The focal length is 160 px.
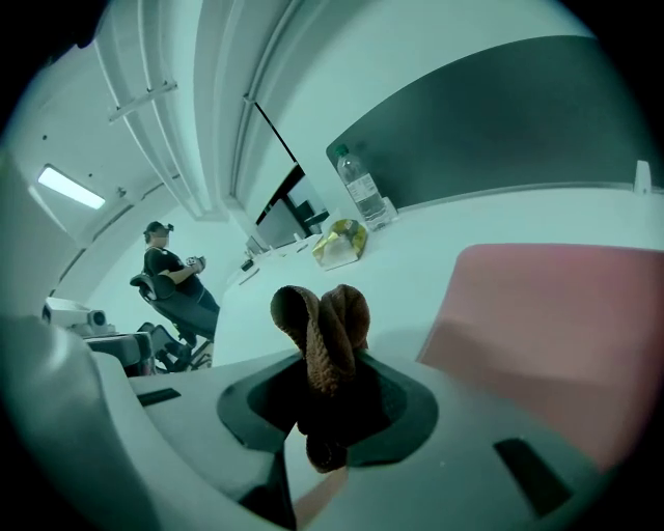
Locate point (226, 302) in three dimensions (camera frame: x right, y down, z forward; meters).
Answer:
(-0.565, 0.183, 0.743)

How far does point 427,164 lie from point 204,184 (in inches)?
95.59

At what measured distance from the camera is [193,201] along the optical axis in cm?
181.8

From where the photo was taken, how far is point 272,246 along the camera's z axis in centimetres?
133.6

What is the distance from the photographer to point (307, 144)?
716 millimetres

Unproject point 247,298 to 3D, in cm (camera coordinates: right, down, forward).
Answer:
(-32.5, 11.5, 55.8)

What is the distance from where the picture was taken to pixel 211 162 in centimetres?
123.6

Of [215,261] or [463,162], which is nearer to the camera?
[463,162]

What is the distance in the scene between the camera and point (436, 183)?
276 millimetres

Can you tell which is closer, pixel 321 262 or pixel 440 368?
pixel 440 368

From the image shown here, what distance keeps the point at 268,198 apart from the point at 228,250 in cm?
175.5

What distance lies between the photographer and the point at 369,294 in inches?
8.42

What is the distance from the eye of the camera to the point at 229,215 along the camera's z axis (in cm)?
217.5

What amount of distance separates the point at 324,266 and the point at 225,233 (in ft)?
9.879

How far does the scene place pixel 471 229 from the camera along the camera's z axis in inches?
7.33

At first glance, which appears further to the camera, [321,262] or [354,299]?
[321,262]

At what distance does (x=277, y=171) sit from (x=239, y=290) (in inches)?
35.90

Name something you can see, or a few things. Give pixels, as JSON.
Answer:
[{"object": "bunched dark brown cloth", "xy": [323, 333]}, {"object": "chair", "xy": [171, 285]}, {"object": "water bottle", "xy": [364, 192]}]
